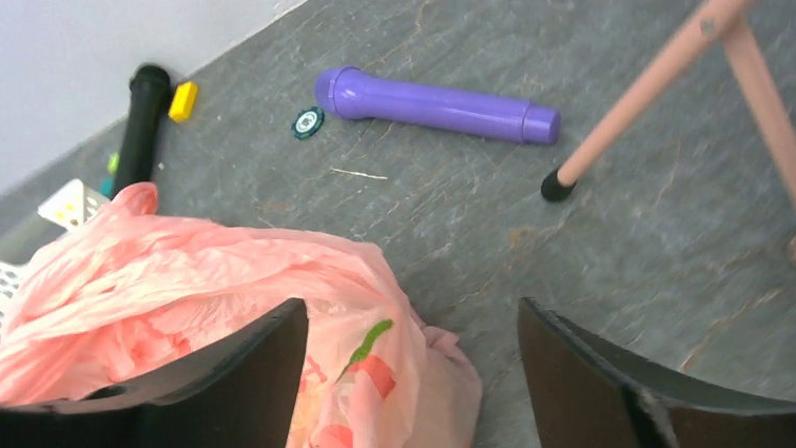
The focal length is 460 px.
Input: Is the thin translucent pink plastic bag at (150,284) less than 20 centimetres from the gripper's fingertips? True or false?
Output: true
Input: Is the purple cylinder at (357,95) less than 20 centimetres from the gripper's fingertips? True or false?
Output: false
